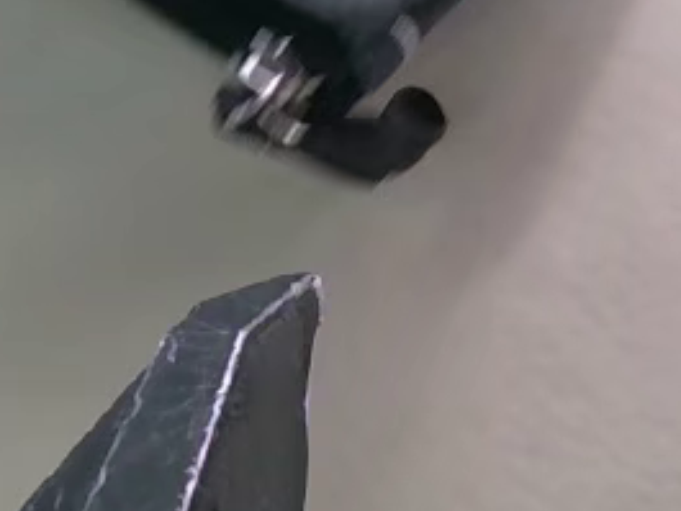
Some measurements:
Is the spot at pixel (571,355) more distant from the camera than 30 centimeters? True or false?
False
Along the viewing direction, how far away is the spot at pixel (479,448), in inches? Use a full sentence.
Relative to the camera, the spot at pixel (479,448) sits at a depth of 6.2 inches.
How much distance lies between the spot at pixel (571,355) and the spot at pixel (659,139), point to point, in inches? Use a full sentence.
The real-world distance between the spot at pixel (571,355) and the spot at pixel (659,139) is approximately 1.8 inches.
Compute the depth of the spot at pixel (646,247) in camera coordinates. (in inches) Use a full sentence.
Seen from the camera, the spot at pixel (646,247) lies at a depth of 6.7 inches.
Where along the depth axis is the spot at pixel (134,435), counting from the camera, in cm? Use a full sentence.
The spot at pixel (134,435) appears at a camera distance of 7.0 centimeters.
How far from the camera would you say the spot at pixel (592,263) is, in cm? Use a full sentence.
In camera coordinates, the spot at pixel (592,263) has a depth of 17.1 centimeters.
